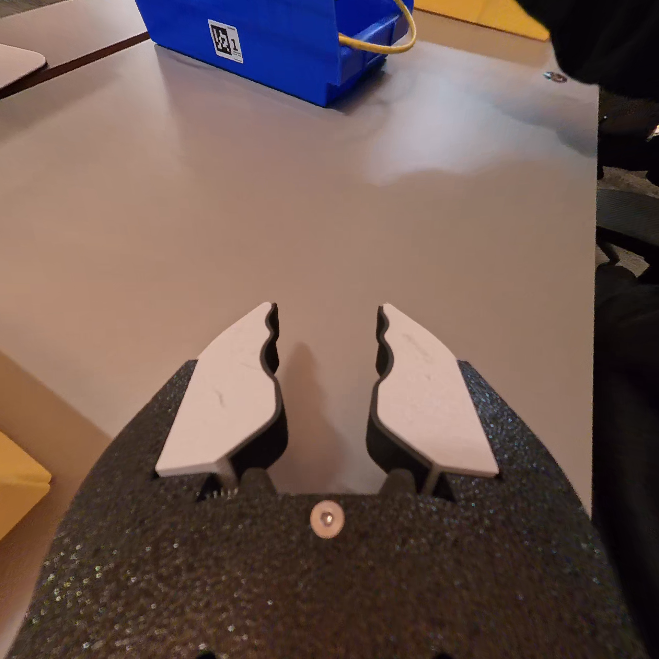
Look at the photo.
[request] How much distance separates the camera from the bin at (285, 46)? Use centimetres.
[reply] 28.8 cm
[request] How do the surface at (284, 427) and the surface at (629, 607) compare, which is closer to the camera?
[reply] the surface at (284, 427)
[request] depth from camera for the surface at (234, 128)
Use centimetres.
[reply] 29.0 cm
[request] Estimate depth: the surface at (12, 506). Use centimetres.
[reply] 10.2 cm
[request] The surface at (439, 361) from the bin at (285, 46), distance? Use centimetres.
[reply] 37.3 cm
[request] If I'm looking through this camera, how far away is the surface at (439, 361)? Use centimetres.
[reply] 9.1 cm
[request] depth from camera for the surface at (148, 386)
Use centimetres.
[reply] 16.0 cm
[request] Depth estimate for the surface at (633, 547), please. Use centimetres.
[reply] 14.6 cm
